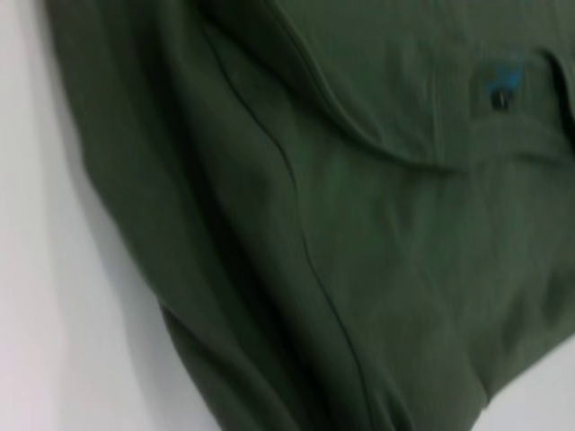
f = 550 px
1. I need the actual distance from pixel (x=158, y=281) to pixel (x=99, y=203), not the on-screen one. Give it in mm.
35 mm
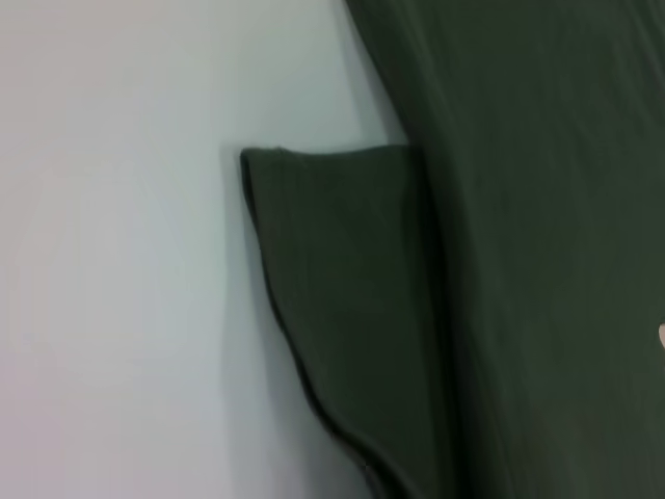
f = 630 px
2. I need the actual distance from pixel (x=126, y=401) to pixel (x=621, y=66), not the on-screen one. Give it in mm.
344 mm
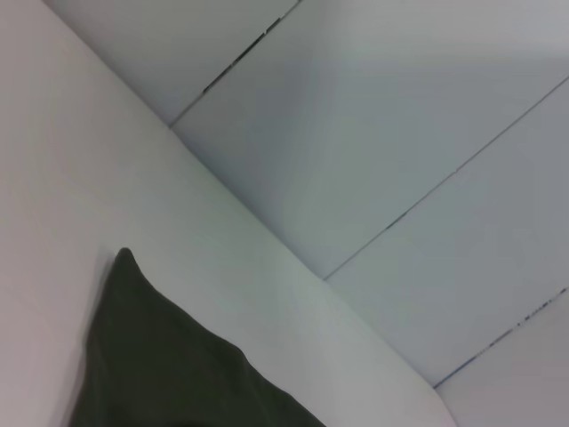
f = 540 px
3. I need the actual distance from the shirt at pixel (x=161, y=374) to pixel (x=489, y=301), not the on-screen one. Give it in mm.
804 mm
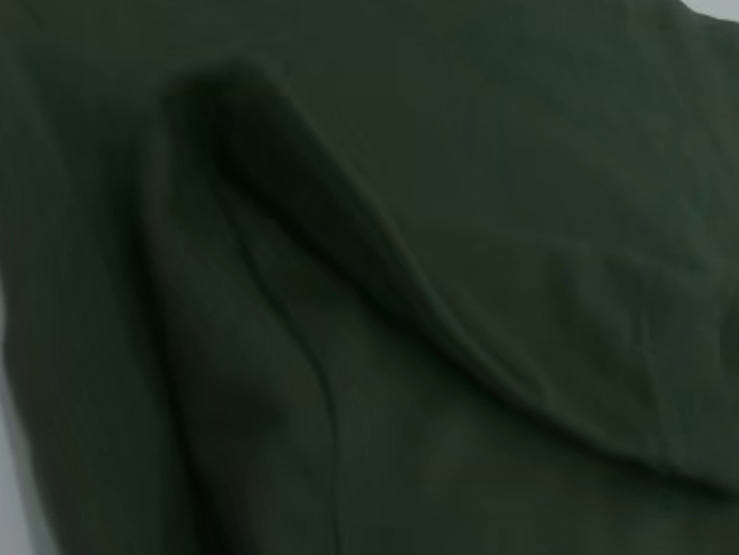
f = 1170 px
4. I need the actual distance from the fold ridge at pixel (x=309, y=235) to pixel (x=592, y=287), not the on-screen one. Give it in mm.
106 mm
